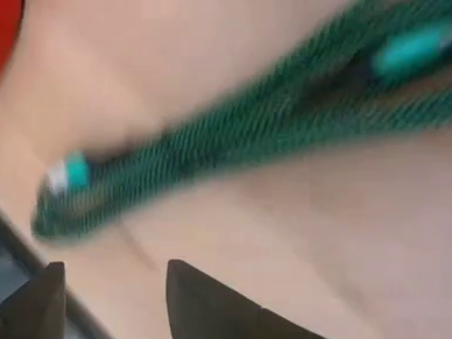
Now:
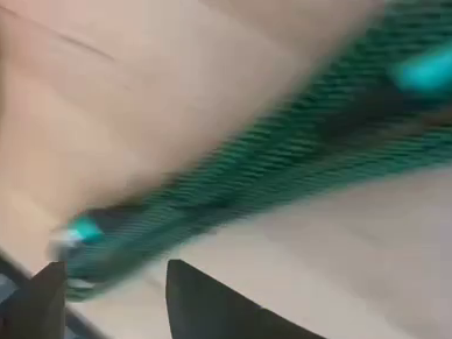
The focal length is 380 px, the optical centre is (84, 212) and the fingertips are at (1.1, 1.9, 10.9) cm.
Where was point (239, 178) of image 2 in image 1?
[229, 134]
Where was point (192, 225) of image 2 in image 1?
[176, 179]
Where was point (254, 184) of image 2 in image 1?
[241, 142]
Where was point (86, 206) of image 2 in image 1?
[79, 150]
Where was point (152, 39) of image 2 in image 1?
out of view
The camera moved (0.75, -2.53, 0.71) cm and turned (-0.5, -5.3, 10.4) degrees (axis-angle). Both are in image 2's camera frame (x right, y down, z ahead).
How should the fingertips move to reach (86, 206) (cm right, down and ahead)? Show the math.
In image 1: (79, 150)
Lens distortion: small
Without the rotation = (79, 150) rotated by (0.5, 5.3, -10.4) degrees = (103, 145)
Shift in y = 145 - 206 = -61 px
Pixels from centre = 145 - 212 = -67 px
Depth = (focal length * move down - pixels from centre * move ahead) / shift = (380 * (-2.53) - (-67) * 0.71) / (-61) = (-961.4 - (-47.57)) / (-61) = -913.83 / (-61) = 15.0 cm
Right of the camera = (x - centre x) * depth / focal length = (86 - 84) * 15.0 / 380 = 0.1 cm
Down from the camera = (y - centre y) * depth / focal length = (206 - 212) * 15.0 / 380 = -0.2 cm
From the fingertips = (right, down, depth) - fingertips = (0.1, -0.2, 15.0) - (1.1, 1.9, 10.9) = (-1.0, -2.1, 4.1) cm
Would closing now pinch that exact spot? no
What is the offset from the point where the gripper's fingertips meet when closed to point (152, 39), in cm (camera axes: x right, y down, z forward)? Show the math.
In image 1: out of view, so can't triangulate
Estimated depth ~ 10.2 cm
Right of the camera = (x - centre x) * depth / focal length = (152 - 84) * 10.2 / 380 = 1.8 cm
Down from the camera = (y - centre y) * depth / focal length = (39 - 212) * 10.2 / 380 = -4.6 cm
From the fingertips = (right, down, depth) - fingertips = (1.8, -4.6, 10.2) - (1.1, 1.9, 10.9) = (0.7, -6.5, -0.7) cm
Would closing now pinch that exact spot? no
